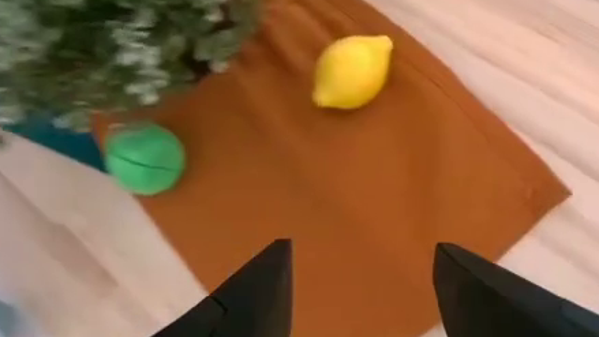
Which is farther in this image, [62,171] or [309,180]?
[62,171]

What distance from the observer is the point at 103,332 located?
1.085 ft

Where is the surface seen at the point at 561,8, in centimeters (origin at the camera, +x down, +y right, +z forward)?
(-10.4, 17.1, 28.5)

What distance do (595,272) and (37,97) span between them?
0.319m

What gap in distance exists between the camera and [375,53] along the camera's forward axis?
0.919 feet

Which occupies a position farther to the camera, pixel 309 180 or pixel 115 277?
pixel 115 277

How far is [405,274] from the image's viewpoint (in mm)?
279

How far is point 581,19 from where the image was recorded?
281 mm

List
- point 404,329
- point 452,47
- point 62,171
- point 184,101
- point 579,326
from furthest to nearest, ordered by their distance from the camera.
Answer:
point 62,171 → point 184,101 → point 452,47 → point 404,329 → point 579,326

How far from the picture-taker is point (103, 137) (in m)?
0.348

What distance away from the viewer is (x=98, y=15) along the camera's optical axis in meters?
0.189

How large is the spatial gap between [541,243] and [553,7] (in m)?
0.154

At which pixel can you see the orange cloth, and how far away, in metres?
(400, 195), 0.286 metres

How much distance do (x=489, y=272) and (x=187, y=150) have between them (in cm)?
27.2

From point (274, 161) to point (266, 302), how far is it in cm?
24.0

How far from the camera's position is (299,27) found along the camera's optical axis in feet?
1.044

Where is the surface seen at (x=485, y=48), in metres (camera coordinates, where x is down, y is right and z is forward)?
(-0.080, 0.124, 0.294)

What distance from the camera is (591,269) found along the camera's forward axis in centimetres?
25.9
